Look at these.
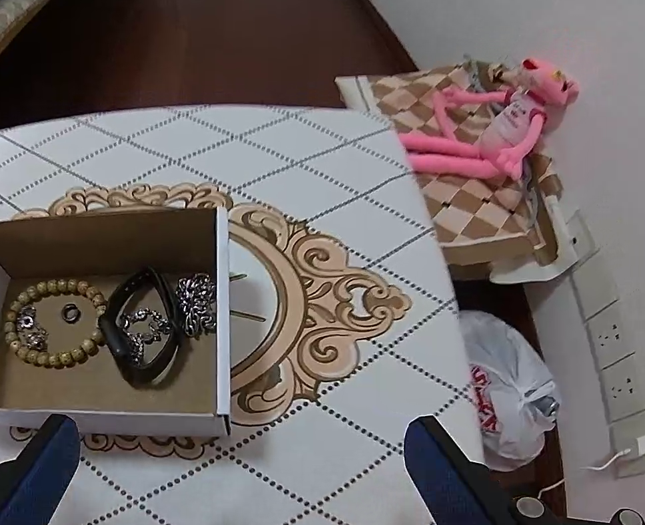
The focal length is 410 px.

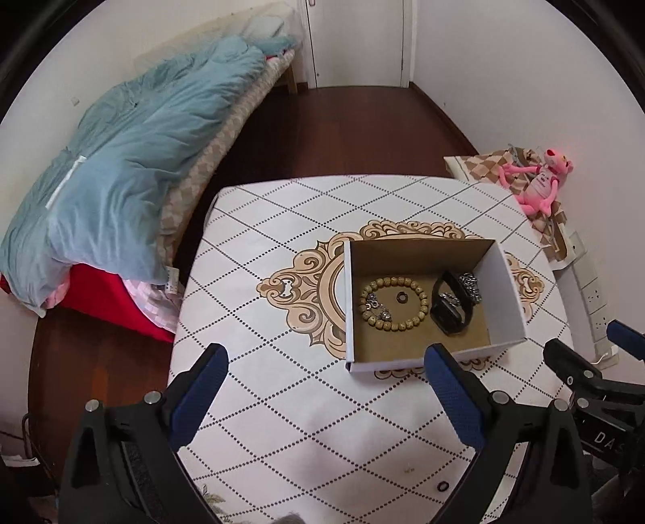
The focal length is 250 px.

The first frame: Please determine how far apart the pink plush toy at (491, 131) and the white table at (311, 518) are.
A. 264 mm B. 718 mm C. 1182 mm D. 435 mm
B.

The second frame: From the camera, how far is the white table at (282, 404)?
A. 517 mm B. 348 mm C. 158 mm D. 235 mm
D.

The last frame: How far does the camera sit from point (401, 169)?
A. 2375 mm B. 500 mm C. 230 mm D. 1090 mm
D.

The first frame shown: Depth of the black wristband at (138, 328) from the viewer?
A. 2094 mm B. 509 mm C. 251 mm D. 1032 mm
C.

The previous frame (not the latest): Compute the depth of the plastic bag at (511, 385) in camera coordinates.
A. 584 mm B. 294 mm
A.

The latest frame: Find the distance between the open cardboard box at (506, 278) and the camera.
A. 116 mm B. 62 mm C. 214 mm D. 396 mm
C.

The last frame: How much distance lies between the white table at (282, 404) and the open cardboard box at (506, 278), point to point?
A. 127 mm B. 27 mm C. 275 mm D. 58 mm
C.

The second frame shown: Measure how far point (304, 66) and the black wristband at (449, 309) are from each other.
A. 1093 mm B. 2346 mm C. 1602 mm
B.

